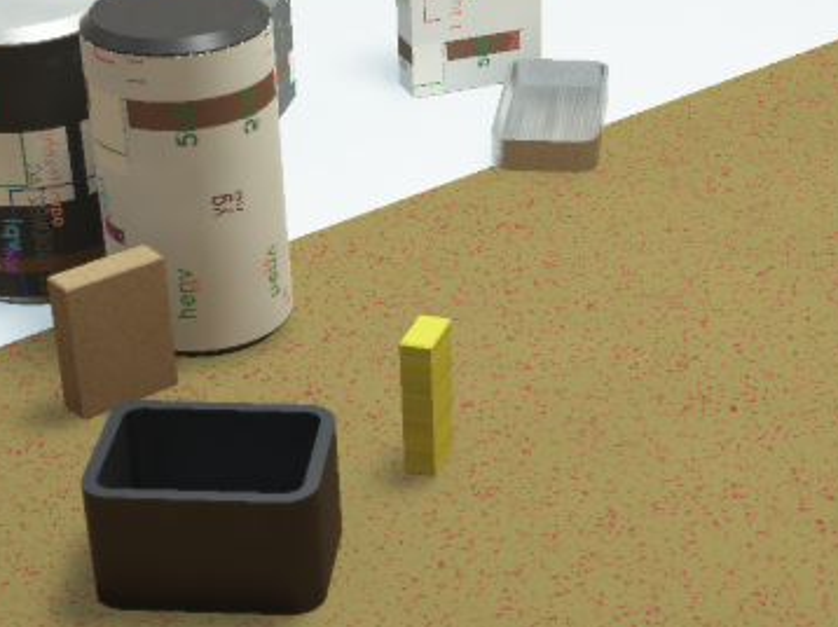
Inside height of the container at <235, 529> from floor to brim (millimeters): 37
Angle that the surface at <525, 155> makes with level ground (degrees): 90
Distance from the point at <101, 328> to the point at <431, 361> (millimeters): 123
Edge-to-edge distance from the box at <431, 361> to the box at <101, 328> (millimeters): 98
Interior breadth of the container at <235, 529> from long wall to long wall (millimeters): 46
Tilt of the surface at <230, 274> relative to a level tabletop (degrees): 90
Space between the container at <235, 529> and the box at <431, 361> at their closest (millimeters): 34
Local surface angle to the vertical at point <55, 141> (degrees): 0
